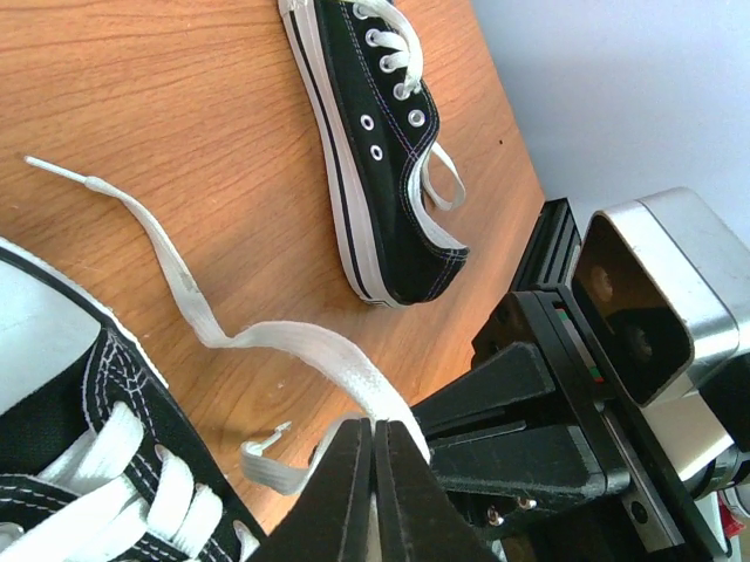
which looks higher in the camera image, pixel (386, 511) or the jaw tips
the jaw tips
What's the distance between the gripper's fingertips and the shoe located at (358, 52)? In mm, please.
233 mm
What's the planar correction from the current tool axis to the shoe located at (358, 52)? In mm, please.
left: 9 mm; up: 82 mm
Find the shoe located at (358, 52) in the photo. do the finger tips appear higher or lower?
lower
